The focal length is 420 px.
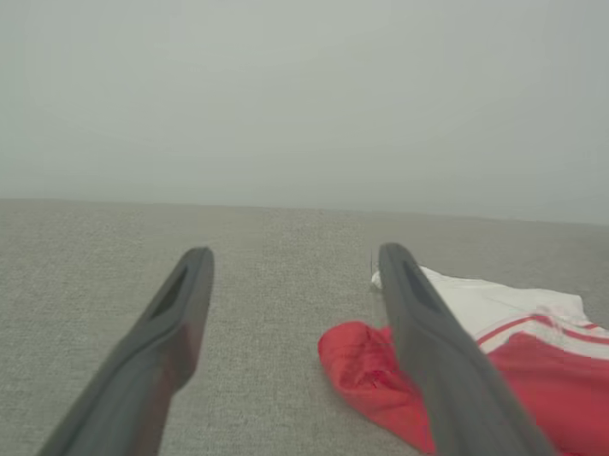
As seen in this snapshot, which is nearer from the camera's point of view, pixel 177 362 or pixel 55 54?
pixel 177 362

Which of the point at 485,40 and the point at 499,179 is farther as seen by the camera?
the point at 499,179

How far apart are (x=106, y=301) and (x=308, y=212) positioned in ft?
0.707

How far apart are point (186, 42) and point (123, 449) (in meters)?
0.521

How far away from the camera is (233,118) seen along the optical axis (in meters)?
0.548

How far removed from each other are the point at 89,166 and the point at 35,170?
73 millimetres

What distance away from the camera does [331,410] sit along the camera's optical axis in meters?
0.219

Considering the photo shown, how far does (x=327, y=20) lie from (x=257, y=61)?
97 millimetres

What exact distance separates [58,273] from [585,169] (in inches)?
27.37

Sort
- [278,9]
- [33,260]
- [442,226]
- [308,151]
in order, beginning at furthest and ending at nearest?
1. [308,151]
2. [278,9]
3. [442,226]
4. [33,260]

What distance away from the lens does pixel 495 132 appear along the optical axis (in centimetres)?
58.1

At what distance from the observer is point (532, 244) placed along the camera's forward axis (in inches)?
15.53

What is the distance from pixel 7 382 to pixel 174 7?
0.428m

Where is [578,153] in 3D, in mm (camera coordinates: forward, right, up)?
(606, 409, 112)

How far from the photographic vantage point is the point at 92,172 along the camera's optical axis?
1.886 feet

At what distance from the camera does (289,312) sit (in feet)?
0.919

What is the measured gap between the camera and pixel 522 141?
0.590 m

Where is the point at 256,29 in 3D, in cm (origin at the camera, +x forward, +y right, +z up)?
(49.9, -5.8, 23.8)

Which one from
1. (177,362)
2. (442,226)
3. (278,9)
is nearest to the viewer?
(177,362)

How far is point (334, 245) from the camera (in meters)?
0.364

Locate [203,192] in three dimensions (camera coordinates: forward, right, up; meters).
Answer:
(0.596, -0.143, 0.050)

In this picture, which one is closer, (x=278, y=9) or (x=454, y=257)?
(x=454, y=257)

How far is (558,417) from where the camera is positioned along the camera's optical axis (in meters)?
0.198
